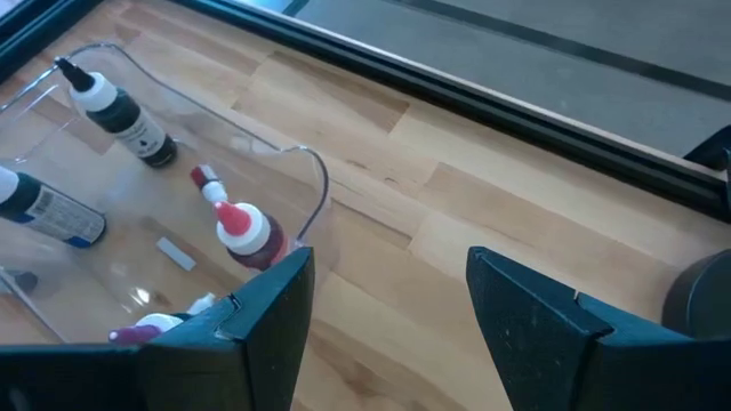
The estimated distance from the taller dark bottle seen at <110, 106> to the red-capped bottle seen at <249, 232> is 19.2 cm.
The real width of the taller dark bottle seen at <110, 106> is roughly 3.4 cm.
Looking through the camera, the taller dark bottle seen at <110, 106> is about 28.7 cm away.
